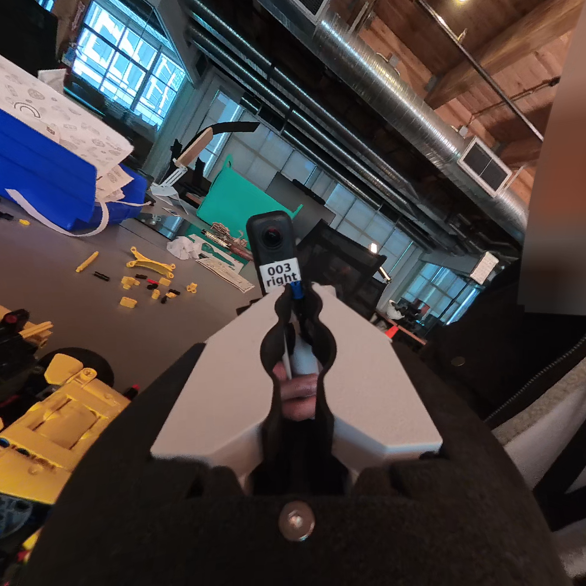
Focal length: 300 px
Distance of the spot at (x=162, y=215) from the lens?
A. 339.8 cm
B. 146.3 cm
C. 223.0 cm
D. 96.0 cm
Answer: D
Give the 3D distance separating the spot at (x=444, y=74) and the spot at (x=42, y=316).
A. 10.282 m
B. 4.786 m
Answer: B
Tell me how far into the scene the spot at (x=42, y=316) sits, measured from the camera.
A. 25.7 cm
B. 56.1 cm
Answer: A
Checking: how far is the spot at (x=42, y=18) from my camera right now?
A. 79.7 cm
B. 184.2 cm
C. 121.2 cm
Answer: C
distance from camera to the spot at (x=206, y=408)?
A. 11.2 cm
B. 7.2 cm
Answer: B
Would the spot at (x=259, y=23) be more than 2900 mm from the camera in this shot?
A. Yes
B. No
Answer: A
